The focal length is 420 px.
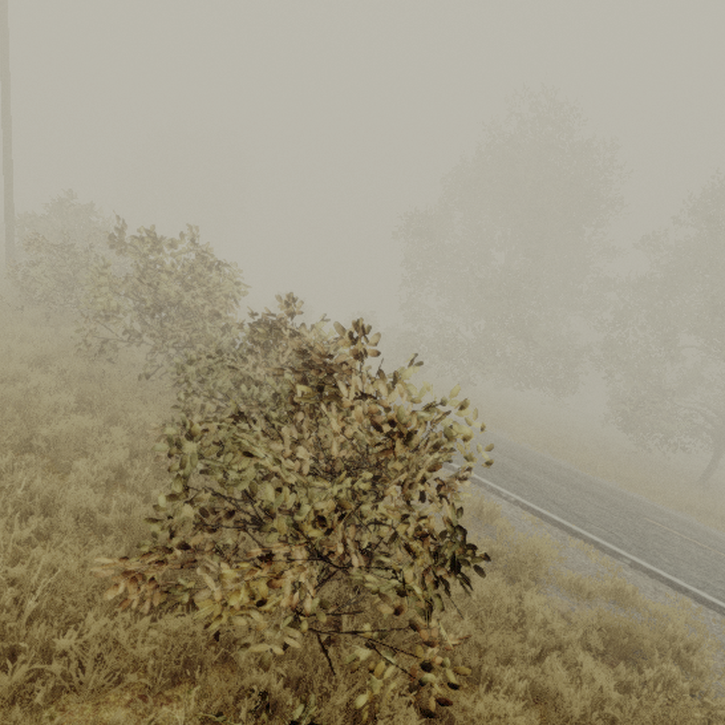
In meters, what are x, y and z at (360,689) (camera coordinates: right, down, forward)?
(-0.01, 2.69, 3.47)

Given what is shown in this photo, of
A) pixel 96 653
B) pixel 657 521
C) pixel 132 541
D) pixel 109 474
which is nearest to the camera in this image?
pixel 96 653

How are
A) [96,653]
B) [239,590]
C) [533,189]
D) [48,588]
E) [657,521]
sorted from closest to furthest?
1. [239,590]
2. [96,653]
3. [48,588]
4. [657,521]
5. [533,189]

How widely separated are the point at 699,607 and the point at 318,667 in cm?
727

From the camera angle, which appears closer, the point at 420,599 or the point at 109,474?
the point at 420,599

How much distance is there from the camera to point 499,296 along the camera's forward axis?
22.4 m

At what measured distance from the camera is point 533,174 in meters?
22.8

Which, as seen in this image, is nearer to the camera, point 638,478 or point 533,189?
point 638,478

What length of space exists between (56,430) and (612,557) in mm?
9818

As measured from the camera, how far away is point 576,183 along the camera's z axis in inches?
904

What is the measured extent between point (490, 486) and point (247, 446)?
817 centimetres

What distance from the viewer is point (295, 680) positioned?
3.59 m

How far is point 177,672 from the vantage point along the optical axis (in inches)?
130

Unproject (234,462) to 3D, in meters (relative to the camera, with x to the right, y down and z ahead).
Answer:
(-1.00, 0.79, 3.39)

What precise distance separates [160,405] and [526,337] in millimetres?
19682

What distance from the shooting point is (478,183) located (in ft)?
89.0

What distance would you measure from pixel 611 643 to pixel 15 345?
11.3 metres

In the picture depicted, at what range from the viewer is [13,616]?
3.08 metres

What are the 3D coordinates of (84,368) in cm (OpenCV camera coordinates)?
(-511, 11, 812)

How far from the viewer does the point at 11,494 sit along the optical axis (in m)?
4.62

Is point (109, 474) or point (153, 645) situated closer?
point (153, 645)

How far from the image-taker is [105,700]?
3121 mm
